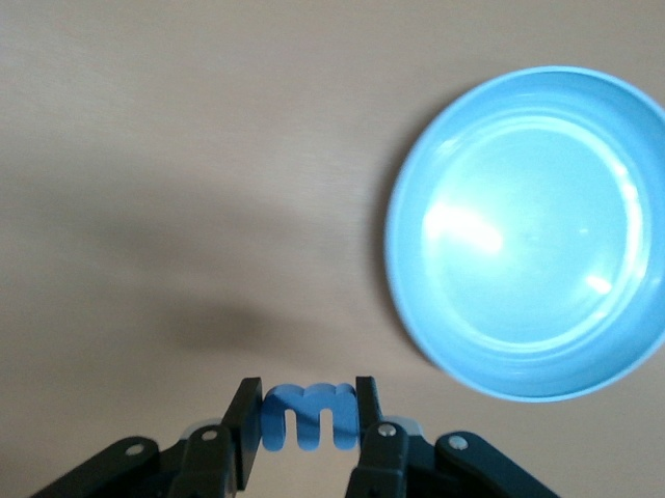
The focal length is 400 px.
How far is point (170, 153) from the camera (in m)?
0.230
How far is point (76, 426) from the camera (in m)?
0.238
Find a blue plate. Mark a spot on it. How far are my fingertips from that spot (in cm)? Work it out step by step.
Where the fingertips would meet: at (308, 396), depth ≈ 16.4 cm
Blue plate: at (525, 228), depth ≈ 25.2 cm
Ahead = object depth − fingertip depth = 25.2 − 16.4 = 8.8 cm
Right of the fingertips ≈ 13.1 cm
Down from the fingertips ≈ -7.4 cm
Distance = √(ahead² + right² + down²) = √(8.8² + 13.1² + (-7.4)²) = 17.4 cm
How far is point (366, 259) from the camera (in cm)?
24.8
